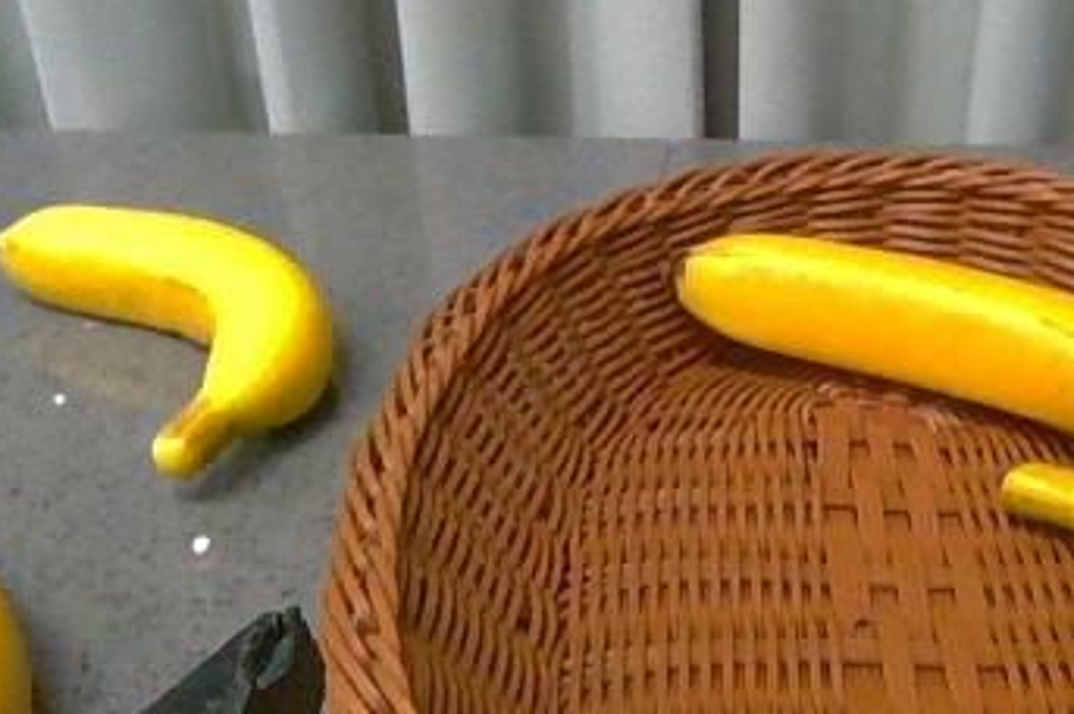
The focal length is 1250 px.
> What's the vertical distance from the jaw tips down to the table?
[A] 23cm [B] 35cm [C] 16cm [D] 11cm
[C] 16cm
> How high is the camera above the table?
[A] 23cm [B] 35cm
[A] 23cm
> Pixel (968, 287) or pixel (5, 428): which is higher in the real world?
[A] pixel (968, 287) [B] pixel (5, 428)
[A] pixel (968, 287)
